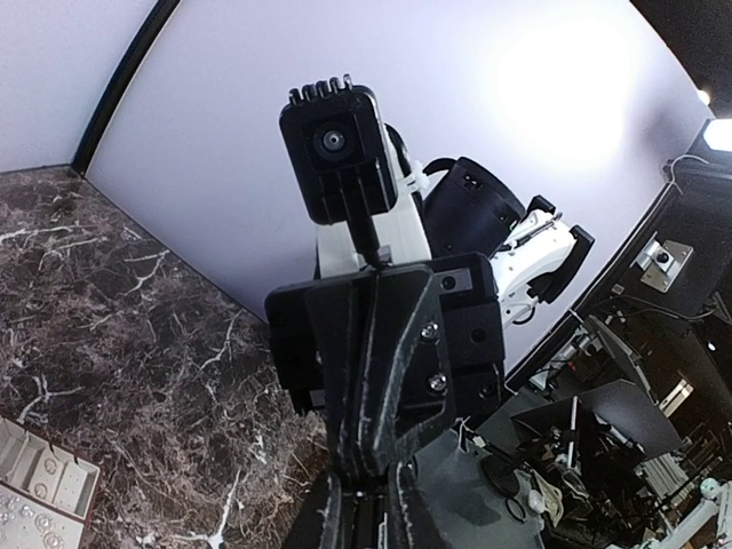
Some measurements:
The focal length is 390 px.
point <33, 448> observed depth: 233 mm.
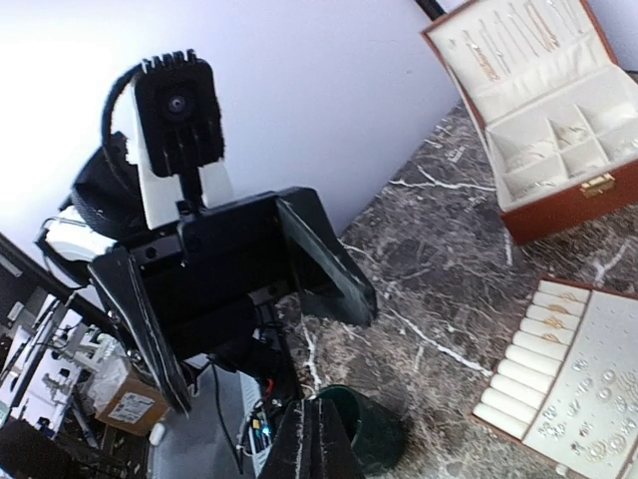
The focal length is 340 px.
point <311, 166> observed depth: 684 mm.
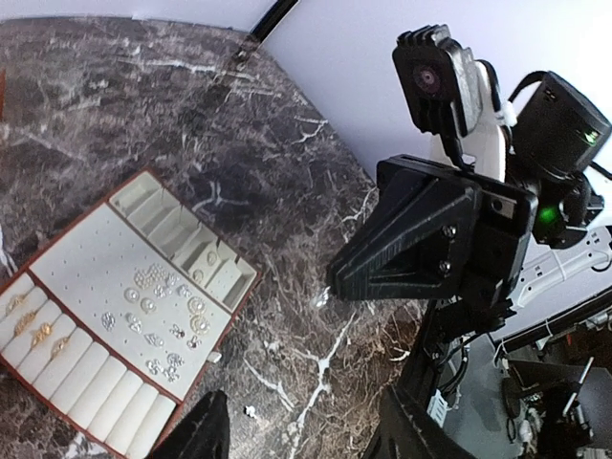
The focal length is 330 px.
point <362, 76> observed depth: 675 mm.
